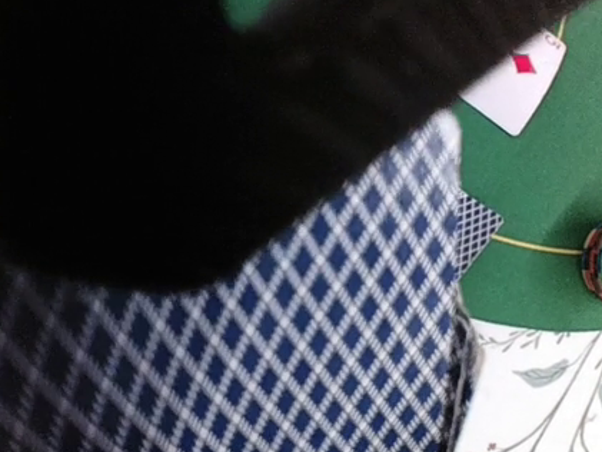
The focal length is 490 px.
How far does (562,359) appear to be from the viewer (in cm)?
19.8

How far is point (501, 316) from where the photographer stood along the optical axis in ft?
0.654

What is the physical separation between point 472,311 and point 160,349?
0.184 meters

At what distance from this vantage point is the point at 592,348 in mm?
198

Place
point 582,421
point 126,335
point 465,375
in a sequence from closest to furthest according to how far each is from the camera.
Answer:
point 126,335 < point 465,375 < point 582,421

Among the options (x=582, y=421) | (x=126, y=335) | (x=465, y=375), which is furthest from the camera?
(x=582, y=421)

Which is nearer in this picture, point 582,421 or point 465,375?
point 465,375

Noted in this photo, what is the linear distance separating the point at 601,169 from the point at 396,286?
20.2 centimetres

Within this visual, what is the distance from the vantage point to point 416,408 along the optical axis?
0.185ft

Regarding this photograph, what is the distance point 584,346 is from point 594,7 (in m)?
0.172

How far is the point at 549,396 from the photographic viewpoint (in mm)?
198

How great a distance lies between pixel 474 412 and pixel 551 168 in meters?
0.116

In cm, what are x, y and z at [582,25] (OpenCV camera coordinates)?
(14.4, -10.2, 20.5)

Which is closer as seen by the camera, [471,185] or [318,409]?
[318,409]

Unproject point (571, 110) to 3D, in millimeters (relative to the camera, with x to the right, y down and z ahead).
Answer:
(128, -54, 203)

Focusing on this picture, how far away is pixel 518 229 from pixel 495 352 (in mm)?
56

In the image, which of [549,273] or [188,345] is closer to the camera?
[188,345]

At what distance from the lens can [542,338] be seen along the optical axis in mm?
199

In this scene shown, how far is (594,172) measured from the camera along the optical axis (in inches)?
7.90

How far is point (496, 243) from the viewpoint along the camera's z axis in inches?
7.92

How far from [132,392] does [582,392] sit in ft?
0.743

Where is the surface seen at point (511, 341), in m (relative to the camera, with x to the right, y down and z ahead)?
(0.093, 0.052, 0.200)

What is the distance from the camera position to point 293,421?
4.8 centimetres
